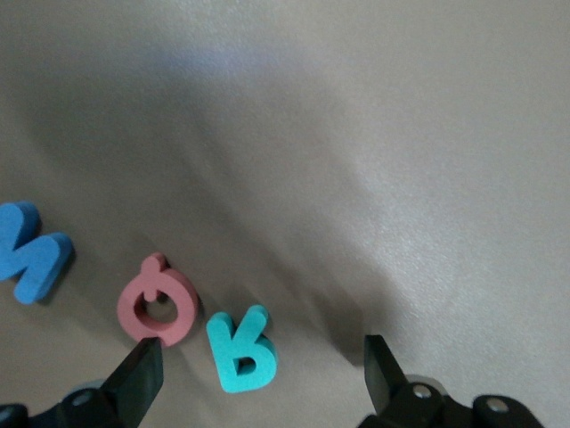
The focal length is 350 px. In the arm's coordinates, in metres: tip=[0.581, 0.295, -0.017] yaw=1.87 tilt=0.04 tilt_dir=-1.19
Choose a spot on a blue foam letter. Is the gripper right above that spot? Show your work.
Blue foam letter: at (232, 345)
Going straight down, the gripper lands at: (264, 340)
Error right in the picture ≈ -0.011 m
Error up in the picture ≈ 0.008 m
Picture right, in the arm's axes = (cos(yaw), sin(yaw)) = (cos(1.87), sin(1.87)) = (-0.295, 0.956)
Picture up, in the arm's axes = (-sin(yaw), cos(yaw)) = (-0.956, -0.295)
Move = error right × picture right + error up × picture up = -0.011 × (-0.295, 0.956) + 0.008 × (-0.956, -0.295) = (-0.004, -0.013) m
Goal = tip + move = (0.581, 0.295) + (-0.004, -0.013) = (0.577, 0.282) m
Distance to move = √((-0.004)² + (-0.013)²) = 0.014 m
Lined up (within 0.02 m)? 0.014 < 0.02, so yes
